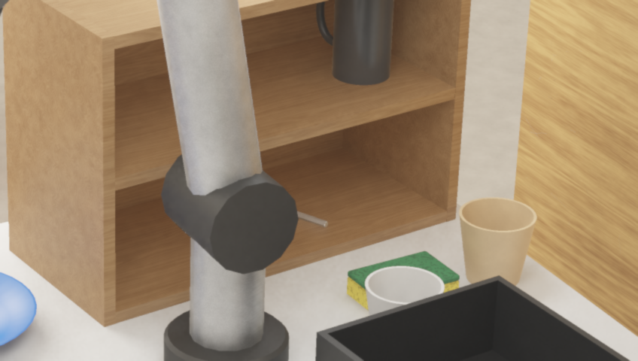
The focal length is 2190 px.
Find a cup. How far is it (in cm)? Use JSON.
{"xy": [496, 238], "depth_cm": 233.2}
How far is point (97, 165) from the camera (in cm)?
219.7
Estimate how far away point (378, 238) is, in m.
2.459
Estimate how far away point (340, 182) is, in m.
2.568
